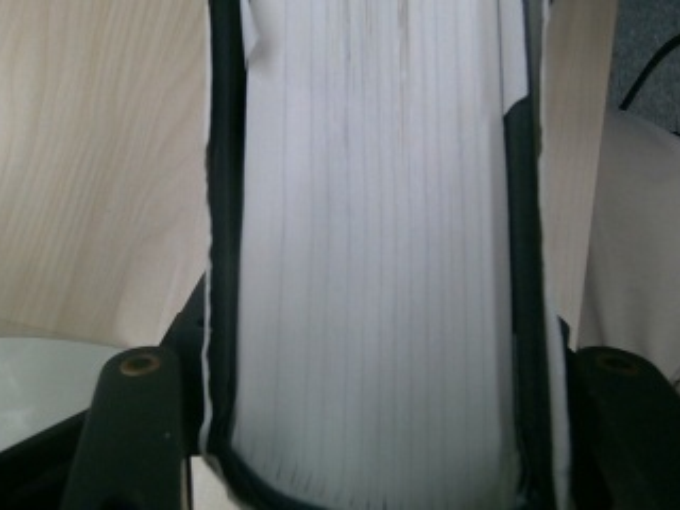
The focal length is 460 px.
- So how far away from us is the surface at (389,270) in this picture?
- 72 millimetres from the camera.
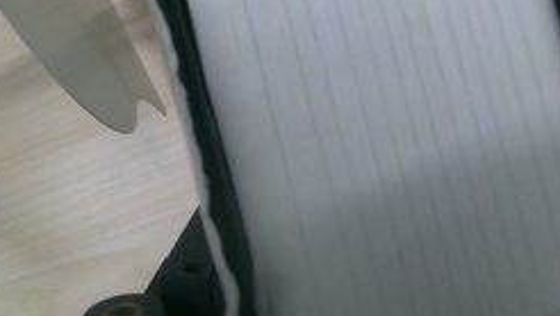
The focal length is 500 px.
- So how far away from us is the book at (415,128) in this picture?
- 64 millimetres from the camera.
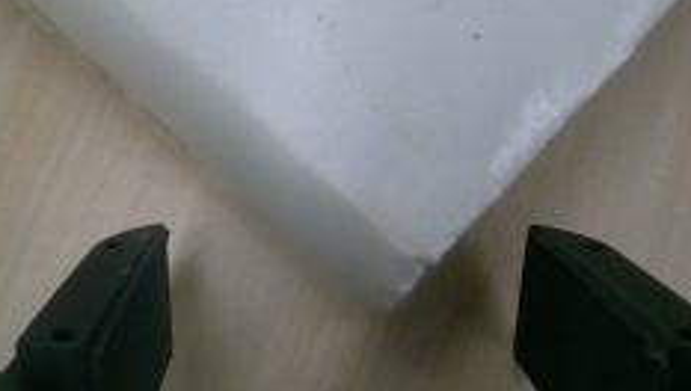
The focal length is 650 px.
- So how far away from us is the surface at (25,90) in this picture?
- 116 millimetres from the camera.
